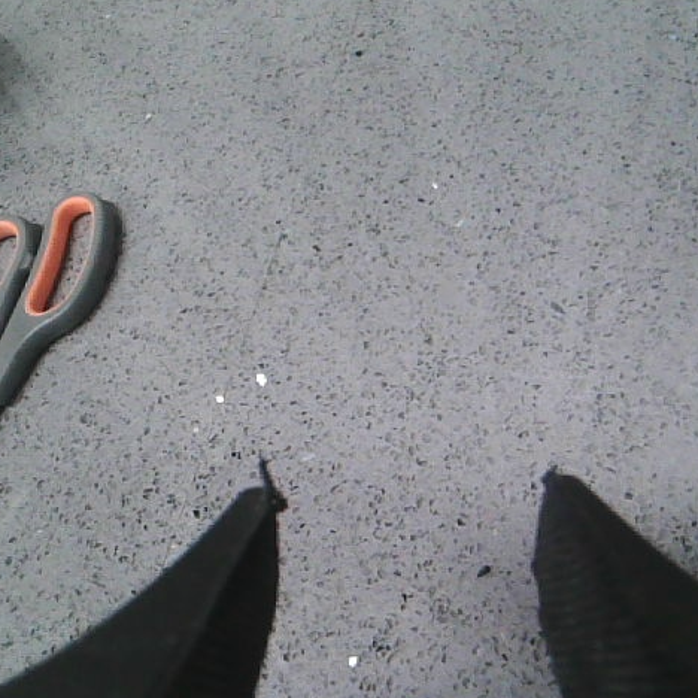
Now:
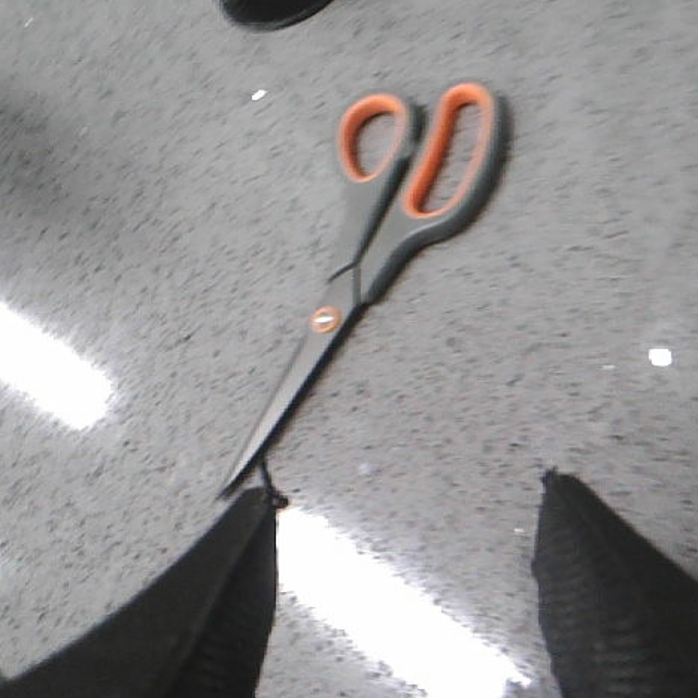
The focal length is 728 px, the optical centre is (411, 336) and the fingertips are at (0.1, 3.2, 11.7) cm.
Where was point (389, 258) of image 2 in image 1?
[14, 358]
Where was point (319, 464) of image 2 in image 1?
out of view
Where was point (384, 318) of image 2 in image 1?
[19, 415]
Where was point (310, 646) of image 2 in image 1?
out of view
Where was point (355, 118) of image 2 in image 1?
out of view
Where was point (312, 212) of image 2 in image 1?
out of view
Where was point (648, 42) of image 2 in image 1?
[226, 140]
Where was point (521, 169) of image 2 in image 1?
[134, 257]
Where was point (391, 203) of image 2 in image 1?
[13, 311]
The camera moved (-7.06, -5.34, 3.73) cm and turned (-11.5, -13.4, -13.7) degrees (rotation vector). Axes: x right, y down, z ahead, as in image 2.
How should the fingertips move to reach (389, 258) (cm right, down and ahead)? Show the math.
In image 1: (14, 358)
Lens distortion: small
Without the rotation = (14, 358) rotated by (11.5, 13.4, 13.7) degrees = (228, 146)
Shift in x = 228 - 389 = -161 px
Pixels from centre = 228 - 411 = -183 px
Depth = (focal length × move right - pixels from centre × move ahead) / shift = (728 × (-7.06) - (-183) × 3.73) / (-161) = (-5139.68 - (-682.59)) / (-161) = -4457.09 / (-161) = 27.7 cm
Right of the camera = (x - centre x) × depth / focal length = (389 - 411) × 27.7 / 728 = -0.8 cm
Down from the camera = (y - centre y) × depth / focal length = (258 - 336) × 27.7 / 728 = -3.0 cm
From the fingertips = (right, down, depth) - fingertips = (-0.8, -3.0, 27.7) - (0.1, 3.2, 11.7) = (-0.9, -6.2, 16.0) cm
Between the fingers? no
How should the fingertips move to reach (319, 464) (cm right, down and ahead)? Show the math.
In image 1: out of view, so can't triangulate
Depth by eye ≈ 27.2 cm
Right of the camera = (x - centre x) × depth / focal length = (319 - 411) × 27.2 / 728 = -3.4 cm
Down from the camera = (y - centre y) × depth / focal length = (464 - 336) × 27.2 / 728 = 4.8 cm
From the fingertips = (right, down, depth) - fingertips = (-3.4, 4.8, 27.2) - (0.1, 3.2, 11.7) = (-3.5, 1.6, 15.5) cm
Between the fingers? no
